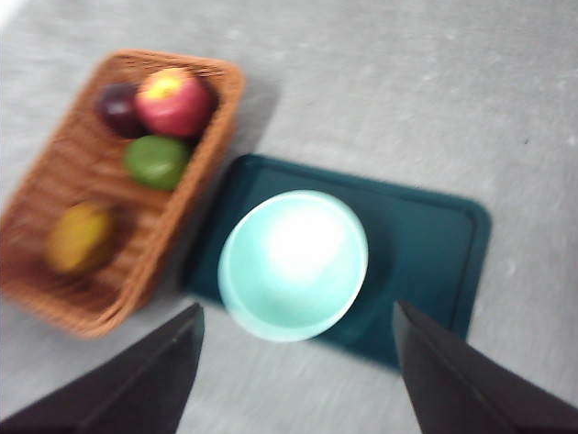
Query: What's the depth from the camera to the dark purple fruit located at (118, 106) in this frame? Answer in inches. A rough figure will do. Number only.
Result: 17
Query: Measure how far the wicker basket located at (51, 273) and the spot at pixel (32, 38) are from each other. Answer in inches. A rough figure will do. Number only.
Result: 16
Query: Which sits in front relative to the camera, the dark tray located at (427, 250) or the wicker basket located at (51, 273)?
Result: dark tray
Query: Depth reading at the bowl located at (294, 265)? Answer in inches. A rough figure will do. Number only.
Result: 15
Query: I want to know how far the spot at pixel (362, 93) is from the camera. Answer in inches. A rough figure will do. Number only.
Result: 18
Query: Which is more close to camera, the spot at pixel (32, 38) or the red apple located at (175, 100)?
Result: red apple located at (175, 100)
